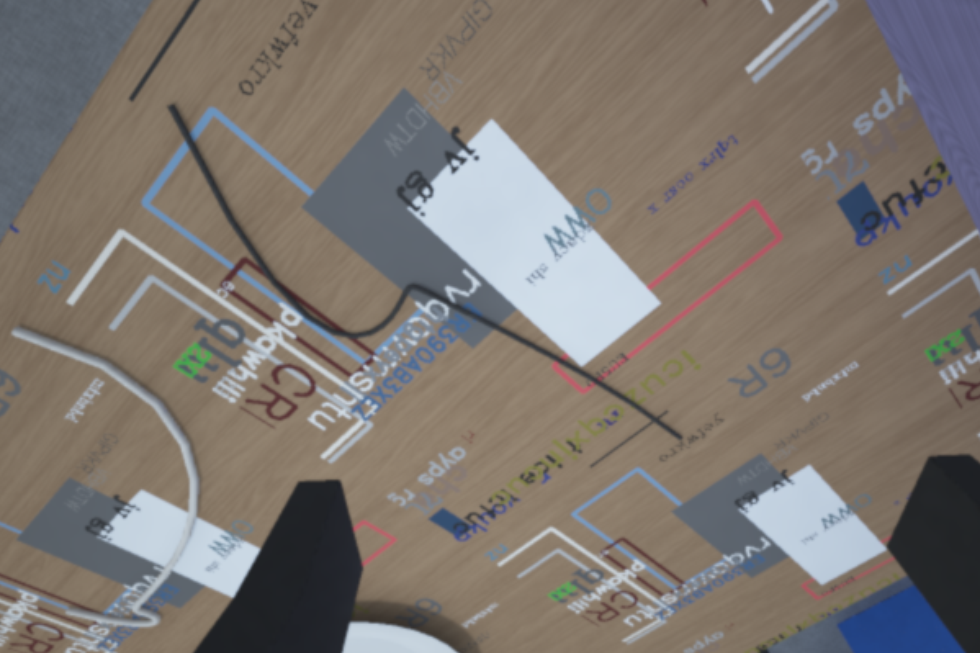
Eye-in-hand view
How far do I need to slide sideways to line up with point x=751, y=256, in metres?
right by 0.151
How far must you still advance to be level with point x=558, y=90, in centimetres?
28.1
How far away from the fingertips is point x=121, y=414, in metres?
0.439
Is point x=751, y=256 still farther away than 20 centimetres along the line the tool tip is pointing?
Yes
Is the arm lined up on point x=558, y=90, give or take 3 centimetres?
No
